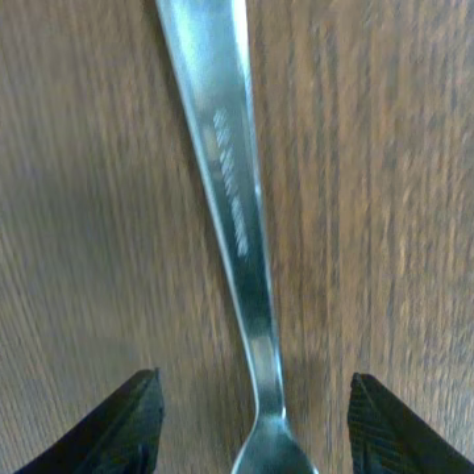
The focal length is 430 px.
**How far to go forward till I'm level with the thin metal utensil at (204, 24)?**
1.0 inches

